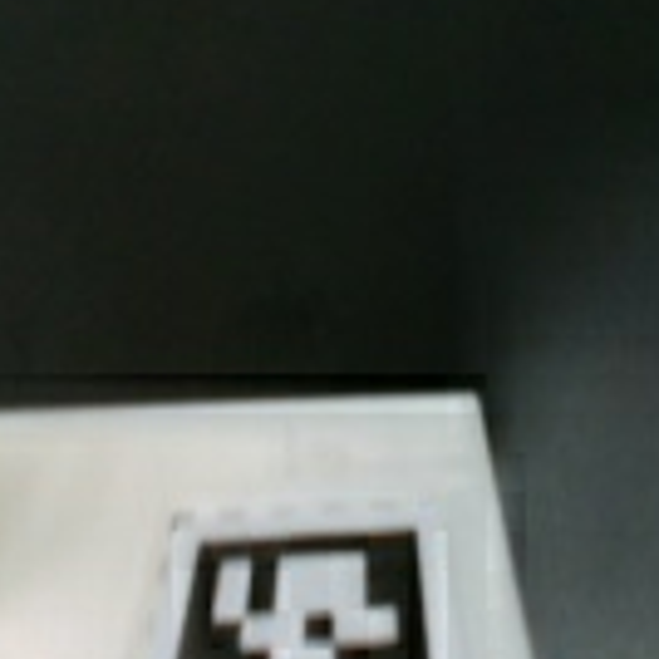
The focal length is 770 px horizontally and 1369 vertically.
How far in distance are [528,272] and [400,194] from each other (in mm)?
17

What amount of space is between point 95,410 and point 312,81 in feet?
0.121

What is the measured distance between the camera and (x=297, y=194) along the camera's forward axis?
97 mm

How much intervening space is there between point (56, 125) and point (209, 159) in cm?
1.8

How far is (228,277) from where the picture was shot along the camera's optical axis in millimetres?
99

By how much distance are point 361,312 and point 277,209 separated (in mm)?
13

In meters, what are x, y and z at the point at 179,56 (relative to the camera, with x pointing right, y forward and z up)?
(-0.018, 0.095, 0.019)

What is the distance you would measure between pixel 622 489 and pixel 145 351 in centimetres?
6.3

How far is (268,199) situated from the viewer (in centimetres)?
9.7

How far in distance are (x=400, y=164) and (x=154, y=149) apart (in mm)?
30

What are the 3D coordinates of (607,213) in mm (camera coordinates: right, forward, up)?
(35, 96, 8)

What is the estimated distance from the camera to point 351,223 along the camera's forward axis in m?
0.097

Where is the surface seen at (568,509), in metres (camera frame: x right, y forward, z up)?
(0.032, 0.102, -0.014)

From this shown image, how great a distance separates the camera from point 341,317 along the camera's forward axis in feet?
0.326

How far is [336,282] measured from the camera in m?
0.099

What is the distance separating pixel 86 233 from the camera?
99mm

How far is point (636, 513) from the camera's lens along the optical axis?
102mm

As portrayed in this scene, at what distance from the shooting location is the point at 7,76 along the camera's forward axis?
0.097 m
